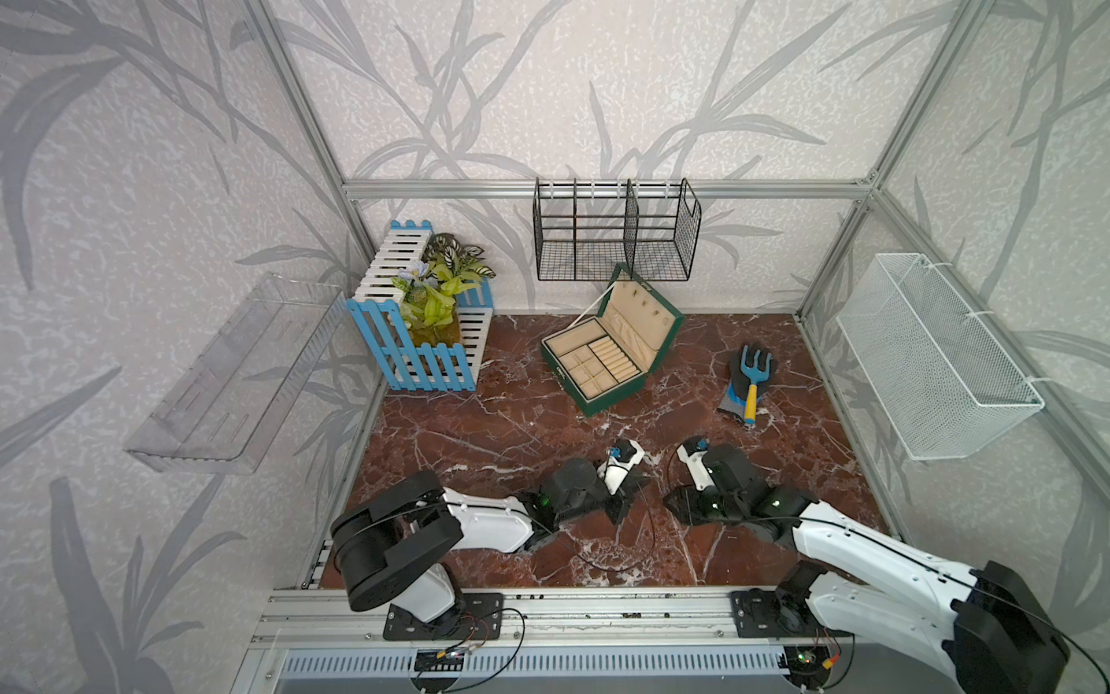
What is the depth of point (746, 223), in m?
1.064
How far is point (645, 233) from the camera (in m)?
1.088
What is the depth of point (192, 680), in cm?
61.9
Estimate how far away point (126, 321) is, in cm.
53.4
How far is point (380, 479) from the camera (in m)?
0.919
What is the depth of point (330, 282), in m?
0.954
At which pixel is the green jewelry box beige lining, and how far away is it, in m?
(599, 360), 1.052 m
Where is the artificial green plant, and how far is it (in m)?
(428, 289), 0.899 m
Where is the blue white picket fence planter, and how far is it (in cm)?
(376, 307), 86.4 cm
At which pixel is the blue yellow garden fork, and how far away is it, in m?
(755, 373), 1.073 m
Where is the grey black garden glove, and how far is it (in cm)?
(732, 405), 103.0 cm
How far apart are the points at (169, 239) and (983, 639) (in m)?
1.051
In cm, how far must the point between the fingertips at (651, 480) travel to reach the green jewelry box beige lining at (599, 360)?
34.7
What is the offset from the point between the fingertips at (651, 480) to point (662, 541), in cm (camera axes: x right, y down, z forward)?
2.8, 13.2, 4.0
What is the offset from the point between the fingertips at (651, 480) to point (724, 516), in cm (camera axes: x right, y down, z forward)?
10.4, 2.9, -9.9
